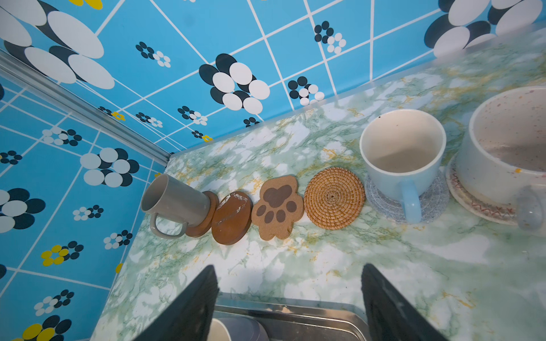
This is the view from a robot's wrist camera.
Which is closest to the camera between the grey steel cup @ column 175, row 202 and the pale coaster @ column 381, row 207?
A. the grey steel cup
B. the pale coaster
B
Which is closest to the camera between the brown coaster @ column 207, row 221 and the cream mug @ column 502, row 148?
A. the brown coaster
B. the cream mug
B
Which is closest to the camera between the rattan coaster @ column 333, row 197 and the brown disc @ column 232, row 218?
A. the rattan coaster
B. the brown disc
A
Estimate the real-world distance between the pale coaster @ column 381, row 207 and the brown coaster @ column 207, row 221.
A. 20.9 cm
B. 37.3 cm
B
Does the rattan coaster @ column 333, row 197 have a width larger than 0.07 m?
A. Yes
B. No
A
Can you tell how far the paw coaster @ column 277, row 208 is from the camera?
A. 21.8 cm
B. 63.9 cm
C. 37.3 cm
C
